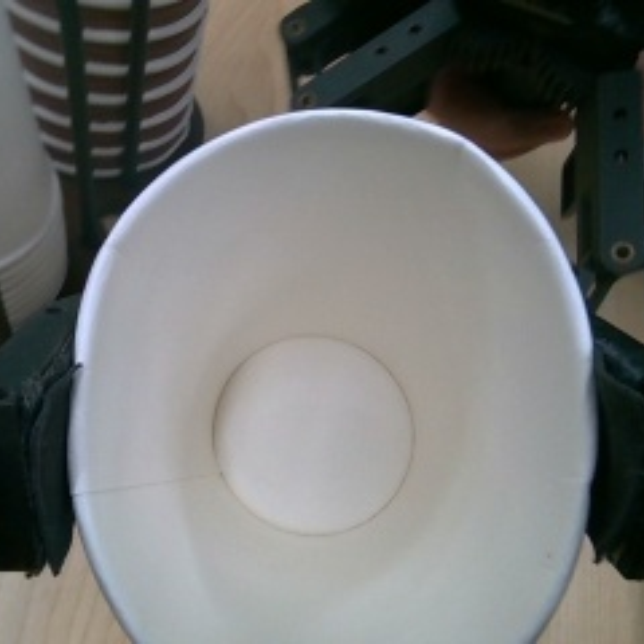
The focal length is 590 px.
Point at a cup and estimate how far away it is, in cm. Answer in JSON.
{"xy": [309, 403], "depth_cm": 11.1}
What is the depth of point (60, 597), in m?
0.196
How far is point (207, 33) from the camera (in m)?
0.358
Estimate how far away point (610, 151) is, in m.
0.141
